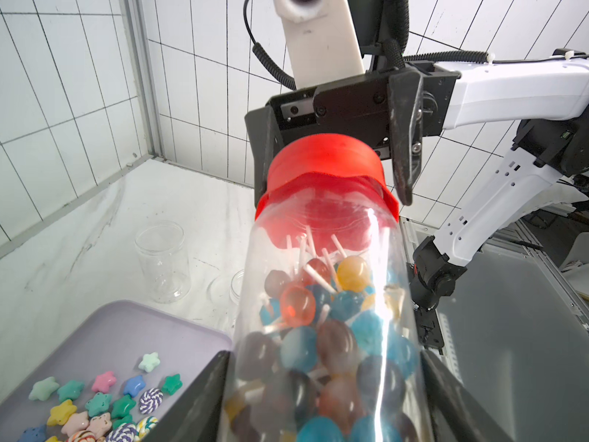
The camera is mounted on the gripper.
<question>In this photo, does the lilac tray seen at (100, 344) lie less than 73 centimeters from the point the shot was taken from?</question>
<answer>Yep.</answer>
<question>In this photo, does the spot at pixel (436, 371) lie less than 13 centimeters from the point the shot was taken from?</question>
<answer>Yep.</answer>
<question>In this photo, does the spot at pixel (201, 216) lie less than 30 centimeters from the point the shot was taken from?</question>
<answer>Nope.</answer>
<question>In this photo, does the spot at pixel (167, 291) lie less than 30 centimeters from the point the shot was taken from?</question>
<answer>Nope.</answer>
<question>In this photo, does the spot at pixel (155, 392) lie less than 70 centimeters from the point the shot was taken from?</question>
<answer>Yep.</answer>
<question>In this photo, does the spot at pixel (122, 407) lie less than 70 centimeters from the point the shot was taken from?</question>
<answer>Yep.</answer>
